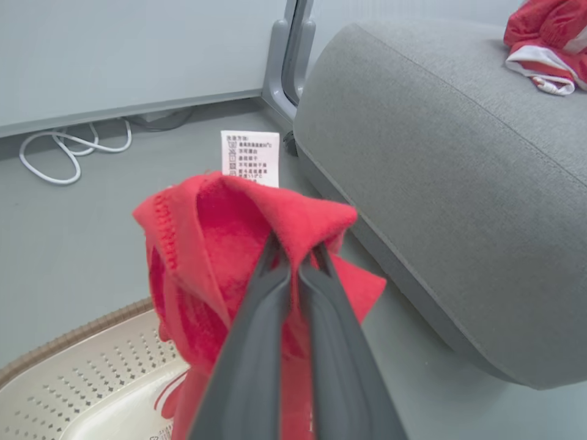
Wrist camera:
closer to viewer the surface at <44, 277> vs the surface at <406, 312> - the surface at <44, 277>
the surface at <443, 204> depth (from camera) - 34.4 cm
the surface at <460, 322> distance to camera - 37.1 cm
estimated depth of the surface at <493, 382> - 46.1 cm
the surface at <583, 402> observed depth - 47.1 cm
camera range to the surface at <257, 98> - 80.6 cm
